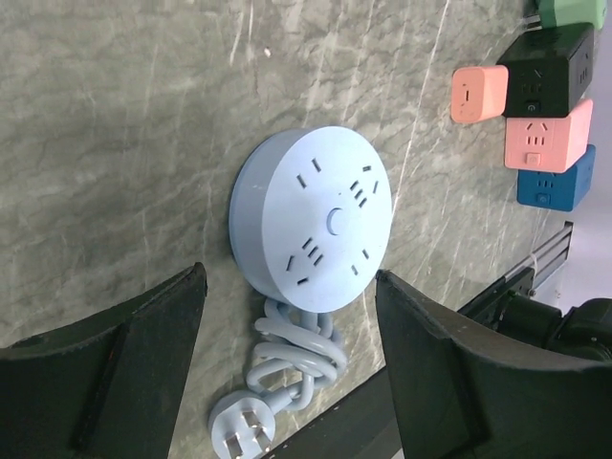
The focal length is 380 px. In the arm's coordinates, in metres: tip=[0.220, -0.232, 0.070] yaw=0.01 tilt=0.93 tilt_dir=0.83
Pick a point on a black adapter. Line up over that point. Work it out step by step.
Black adapter: at (549, 61)
Spot straight below the gripper: (214, 243)
Error right in the picture ≈ 0.291 m
Error up in the picture ≈ 0.118 m
Picture right, in the arm's axes = (cos(yaw), sin(yaw)) = (cos(0.01), sin(0.01)) = (1.000, 0.010)
Picture up, in the arm's axes = (-sin(yaw), cos(yaw)) = (-0.010, 1.000)
Move = error right × picture right + error up × picture up = 0.291 × (1.000, 0.010) + 0.118 × (-0.010, 1.000) = (0.290, 0.121) m
Goal = tip + move = (0.220, -0.232) + (0.290, 0.121) = (0.510, -0.111) m
Distance to move = √(0.290² + 0.121²) = 0.314 m
Already lined up (within 0.02 m)? 0.314 ≥ 0.02, so no
